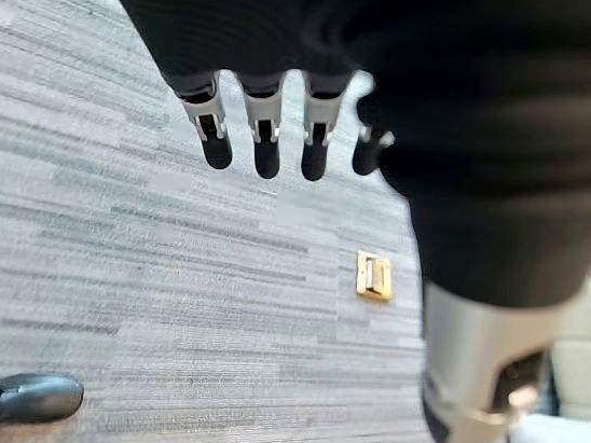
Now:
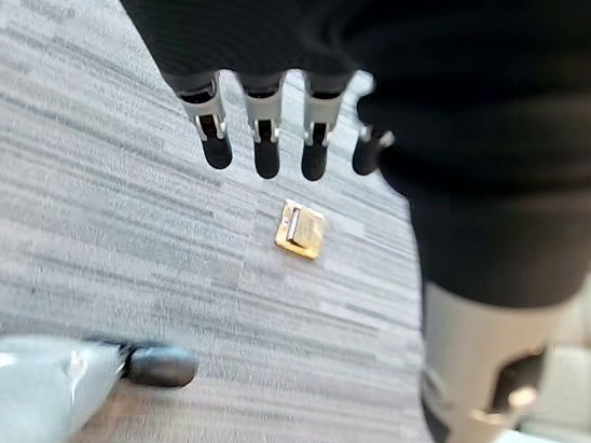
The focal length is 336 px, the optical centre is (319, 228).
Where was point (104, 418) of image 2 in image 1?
out of view
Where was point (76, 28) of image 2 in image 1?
[172, 131]
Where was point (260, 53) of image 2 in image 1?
on the gripper
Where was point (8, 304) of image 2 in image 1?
[172, 399]
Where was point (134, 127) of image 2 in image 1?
[235, 215]
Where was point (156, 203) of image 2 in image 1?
[263, 279]
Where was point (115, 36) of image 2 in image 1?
hidden
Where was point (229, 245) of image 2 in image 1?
[323, 304]
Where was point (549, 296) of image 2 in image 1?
on the gripper
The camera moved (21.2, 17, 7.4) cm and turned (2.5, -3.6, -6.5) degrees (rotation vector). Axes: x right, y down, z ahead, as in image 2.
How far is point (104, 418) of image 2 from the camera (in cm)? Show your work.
In image 1: out of view, so can't triangulate
Estimated depth: about 52.1 cm
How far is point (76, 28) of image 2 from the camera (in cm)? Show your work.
In image 1: (172, 131)
Lens distortion: small
Corrected for the turn = (172, 131) rotated by (-2.5, 3.6, 6.5) degrees = (209, 135)
Disparity in x = 209 - 76 = 133 px
Pixels from centre = 209 - 319 = -110 px
Depth = (focal length * move right - pixels from centre * move ahead) / disparity = (336 * 21.2 - (-110) * 7.4) / 133 = (7123.2 - (-814)) / 133 = 7937.2 / 133 = 59.7 cm
